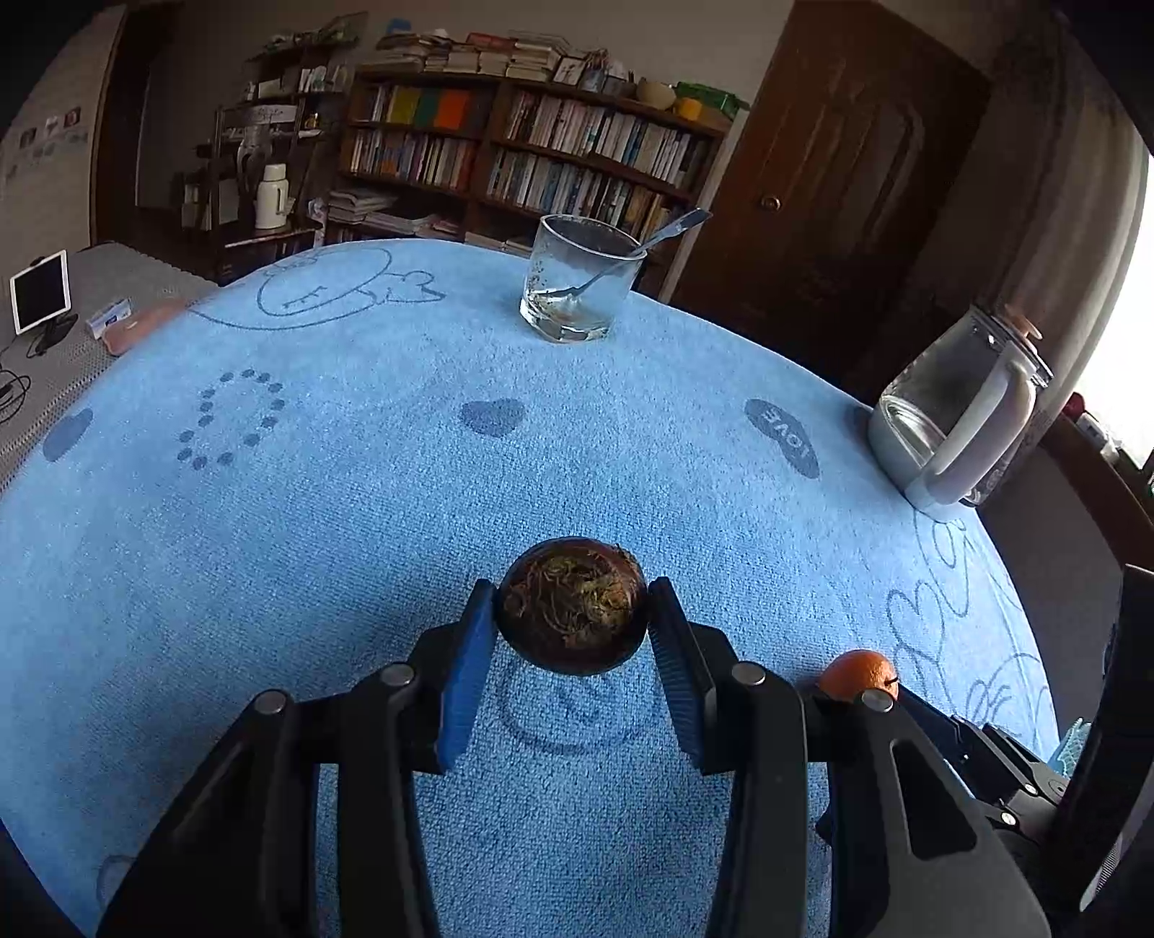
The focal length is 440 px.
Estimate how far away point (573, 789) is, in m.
0.113
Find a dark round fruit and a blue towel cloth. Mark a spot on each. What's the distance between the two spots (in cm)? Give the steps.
Dark round fruit: at (570, 600), depth ≈ 10.8 cm
Blue towel cloth: at (290, 486), depth ≈ 15.0 cm
Difference across the image ≈ 11.4 cm
Depth difference = 15.0 - 10.8 = 4.2 cm
Total distance = √(difference across the image² + depth difference²) = √(11.4² + 4.2²) = 12.1 cm
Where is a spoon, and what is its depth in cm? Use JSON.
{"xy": [694, 216], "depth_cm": 21.5}
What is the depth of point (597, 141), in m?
1.266
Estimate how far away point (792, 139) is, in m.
1.143
